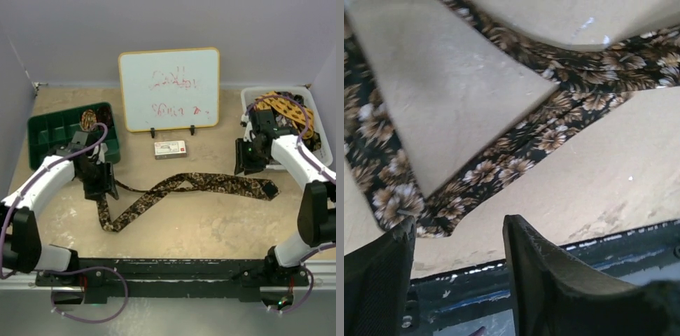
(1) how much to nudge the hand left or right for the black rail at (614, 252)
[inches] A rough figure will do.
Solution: right 7
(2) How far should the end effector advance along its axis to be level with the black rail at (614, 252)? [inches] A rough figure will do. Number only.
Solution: 4
